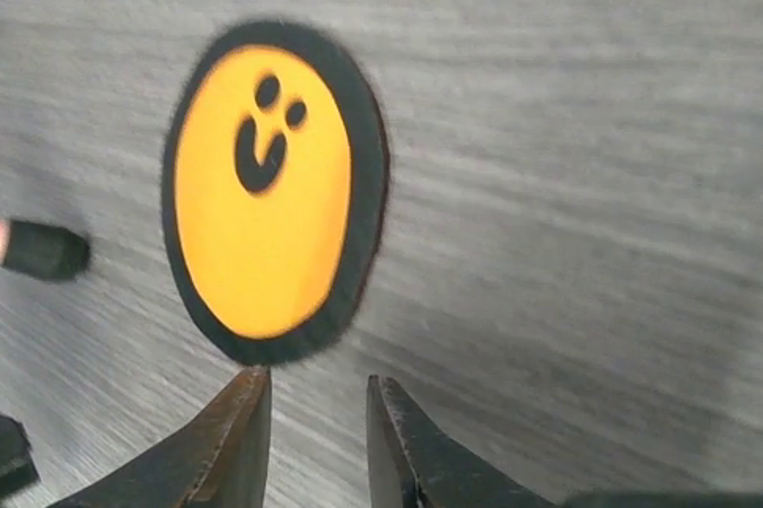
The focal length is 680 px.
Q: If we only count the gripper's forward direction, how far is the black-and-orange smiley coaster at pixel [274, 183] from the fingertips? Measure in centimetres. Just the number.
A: 5.5
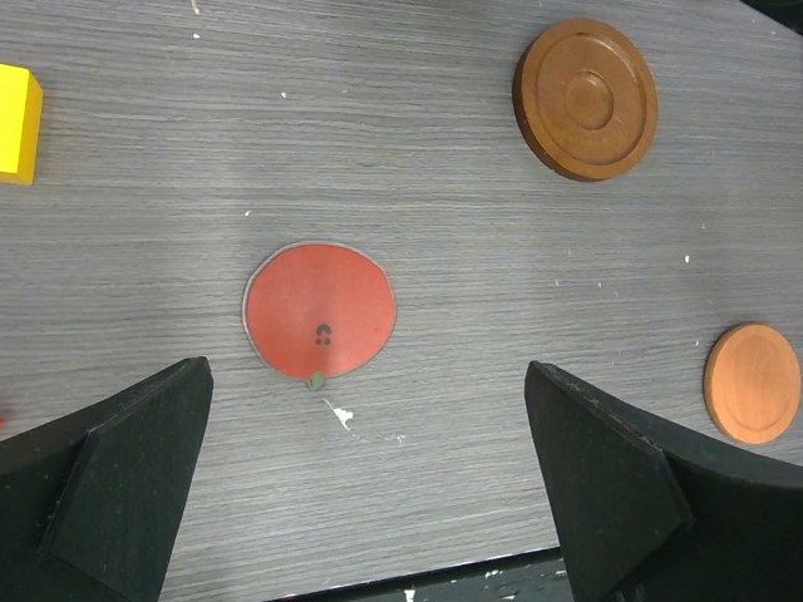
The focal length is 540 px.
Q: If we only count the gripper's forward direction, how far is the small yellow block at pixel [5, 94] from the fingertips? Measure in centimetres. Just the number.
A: 15.2
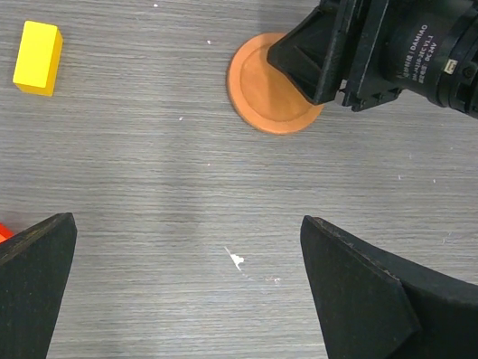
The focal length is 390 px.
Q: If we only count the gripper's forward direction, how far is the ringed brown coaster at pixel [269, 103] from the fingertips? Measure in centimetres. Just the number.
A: 18.2
